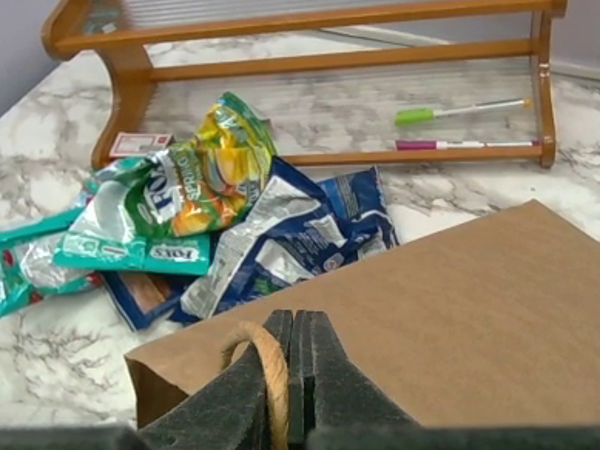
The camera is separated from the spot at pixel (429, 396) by 9.8 in.
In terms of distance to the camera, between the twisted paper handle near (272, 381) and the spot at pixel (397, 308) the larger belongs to the spot at pixel (397, 308).
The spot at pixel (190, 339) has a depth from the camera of 10.3 in.
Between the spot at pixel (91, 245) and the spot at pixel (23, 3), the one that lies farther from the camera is the spot at pixel (23, 3).
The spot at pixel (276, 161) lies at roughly 21.4 in from the camera.
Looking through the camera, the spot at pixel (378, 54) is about 28.2 in away.
